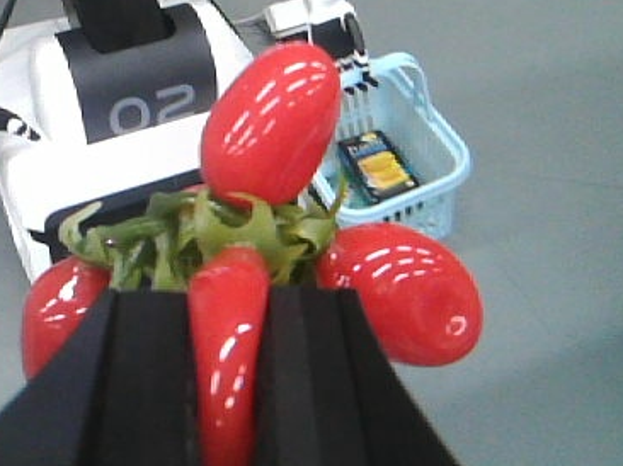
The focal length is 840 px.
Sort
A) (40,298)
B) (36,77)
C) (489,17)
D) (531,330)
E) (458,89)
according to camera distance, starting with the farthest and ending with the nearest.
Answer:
1. (489,17)
2. (458,89)
3. (531,330)
4. (36,77)
5. (40,298)

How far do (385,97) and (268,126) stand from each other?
140.7cm

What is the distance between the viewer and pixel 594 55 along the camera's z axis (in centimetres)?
193.6

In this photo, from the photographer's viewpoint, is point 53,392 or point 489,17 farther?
point 489,17

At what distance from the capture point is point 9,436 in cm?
8.4

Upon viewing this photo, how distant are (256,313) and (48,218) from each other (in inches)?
43.39

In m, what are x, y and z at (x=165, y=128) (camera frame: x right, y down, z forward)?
(-0.218, -0.155, 1.237)

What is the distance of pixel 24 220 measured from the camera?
1.16m

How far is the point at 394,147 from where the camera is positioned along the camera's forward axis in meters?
1.54

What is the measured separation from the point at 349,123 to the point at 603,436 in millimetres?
649

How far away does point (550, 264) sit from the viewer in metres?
1.52

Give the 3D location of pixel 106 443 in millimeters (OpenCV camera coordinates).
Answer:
(-22, 22, 91)

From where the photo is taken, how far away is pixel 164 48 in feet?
3.91

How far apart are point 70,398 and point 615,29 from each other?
2.10 m

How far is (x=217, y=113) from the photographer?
0.477 ft

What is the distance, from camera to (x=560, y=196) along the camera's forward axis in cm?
162.8

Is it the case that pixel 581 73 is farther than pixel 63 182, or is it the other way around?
pixel 581 73

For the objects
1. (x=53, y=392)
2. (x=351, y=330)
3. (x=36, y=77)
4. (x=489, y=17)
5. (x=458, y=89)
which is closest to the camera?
(x=53, y=392)

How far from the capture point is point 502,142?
5.660 feet

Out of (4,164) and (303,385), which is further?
(4,164)

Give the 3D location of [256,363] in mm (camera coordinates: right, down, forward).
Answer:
(-7, 17, 113)

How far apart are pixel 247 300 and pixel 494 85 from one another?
71.08 inches
